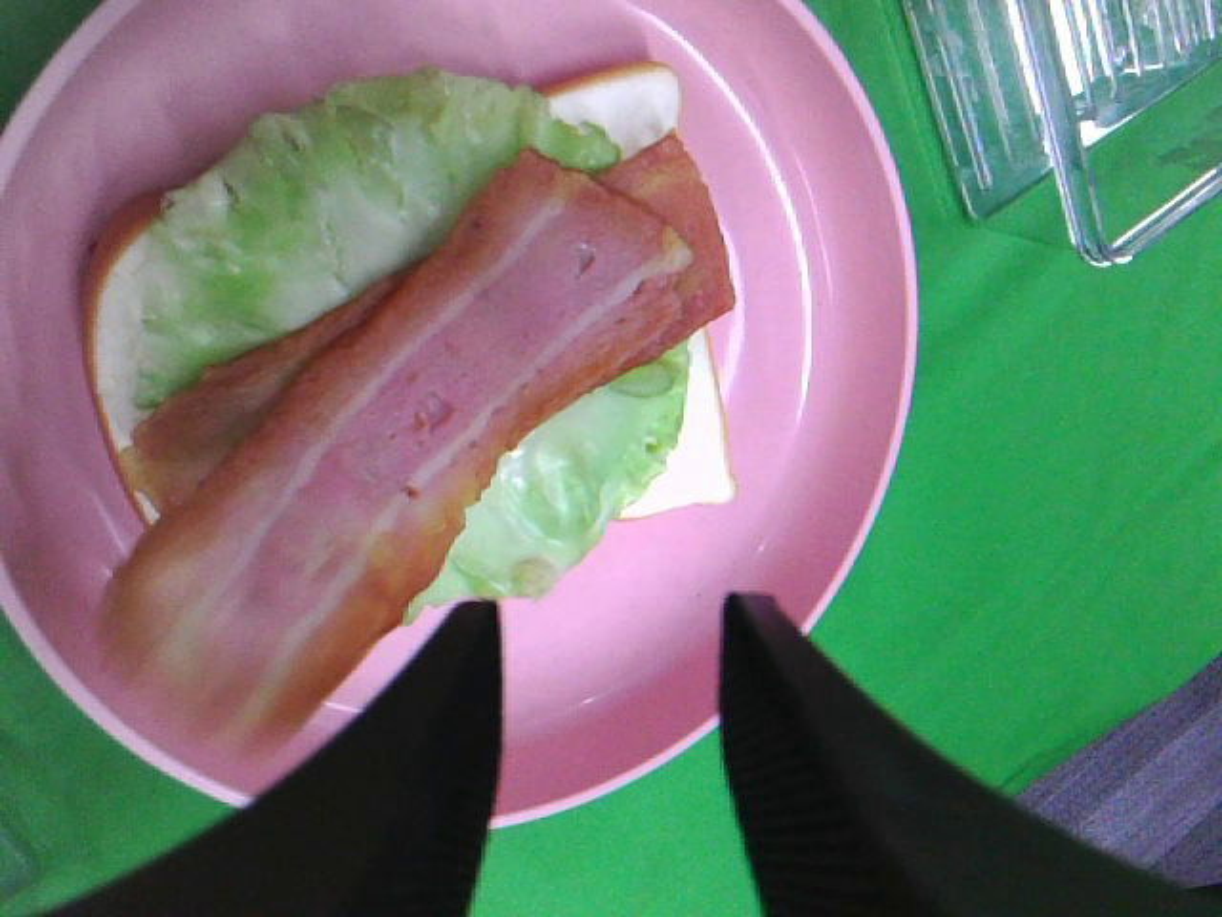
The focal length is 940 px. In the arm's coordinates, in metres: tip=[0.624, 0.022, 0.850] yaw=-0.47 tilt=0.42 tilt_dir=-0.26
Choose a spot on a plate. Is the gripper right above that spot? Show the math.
Plate: pixel (159, 85)
Going straight down, the gripper lands at: (435, 465)
Offset right in the picture: about -0.043 m
Offset up in the picture: about 0.072 m
Picture right, in the arm's axes = (cos(yaw), sin(yaw)) = (cos(-0.47), sin(-0.47)) = (0.892, -0.453)
Picture up, in the arm's axes = (-sin(yaw), cos(yaw)) = (0.453, 0.892)
Move = offset right * picture right + offset up * picture up = -0.043 * (0.892, -0.453) + 0.072 * (0.453, 0.892) = (-0.006, 0.084) m
New position = tip + move = (0.624, 0.022) + (-0.006, 0.084) = (0.618, 0.106) m
Length of the move = sqrt((-0.006)^2 + 0.084^2) = 0.084 m
Lined up (within 0.02 m)? 0.084 >= 0.02, so no
